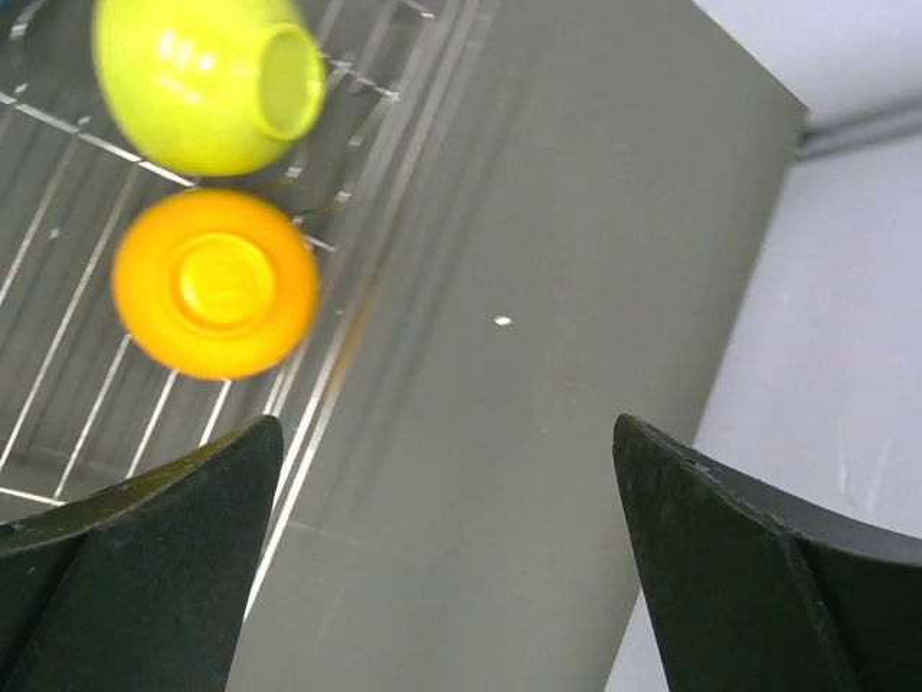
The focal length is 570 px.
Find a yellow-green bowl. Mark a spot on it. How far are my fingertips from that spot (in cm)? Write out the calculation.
Where the fingertips would meet: at (446, 427), depth ≈ 14.9 cm
Yellow-green bowl: at (203, 85), depth ≈ 24.6 cm
Forward = object depth - fingertip depth = 24.6 - 14.9 = 9.7 cm
Right of the fingertips ≈ -11.0 cm
Down from the fingertips ≈ -13.7 cm
Total distance = √(forward² + right² + down²) = √(9.7² + (-11.0)² + (-13.7)²) = 20.1 cm
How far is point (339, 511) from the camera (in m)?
0.395
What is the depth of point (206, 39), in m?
0.243
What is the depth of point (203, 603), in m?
0.103
